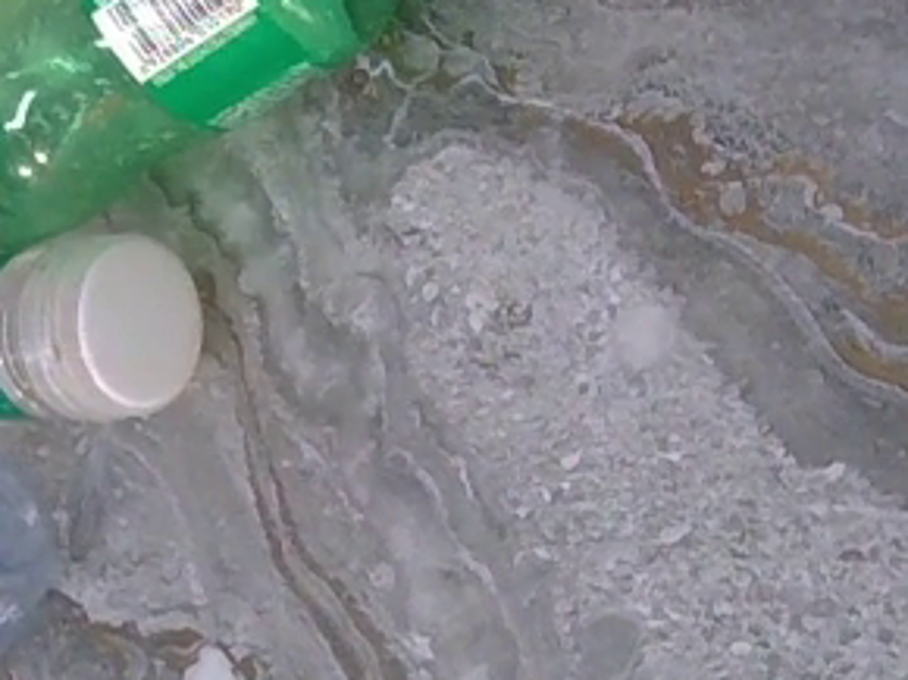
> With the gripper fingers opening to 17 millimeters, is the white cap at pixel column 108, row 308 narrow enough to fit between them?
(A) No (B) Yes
A
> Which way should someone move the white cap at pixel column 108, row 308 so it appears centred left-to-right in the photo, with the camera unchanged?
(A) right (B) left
A
